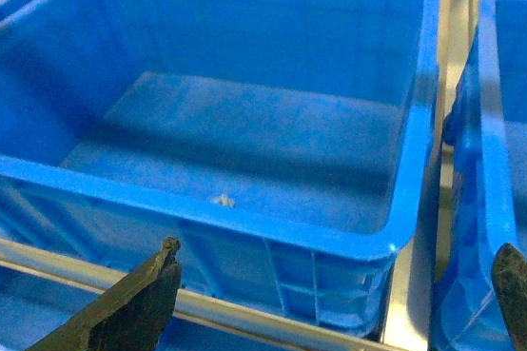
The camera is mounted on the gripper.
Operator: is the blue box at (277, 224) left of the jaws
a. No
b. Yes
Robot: b
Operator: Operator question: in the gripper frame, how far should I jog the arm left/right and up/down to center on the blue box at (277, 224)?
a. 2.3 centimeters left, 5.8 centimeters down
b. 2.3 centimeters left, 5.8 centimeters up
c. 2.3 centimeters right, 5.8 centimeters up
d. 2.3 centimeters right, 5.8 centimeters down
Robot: a
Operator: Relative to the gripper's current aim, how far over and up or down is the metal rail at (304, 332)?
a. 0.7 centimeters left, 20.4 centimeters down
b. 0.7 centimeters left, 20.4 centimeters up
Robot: a
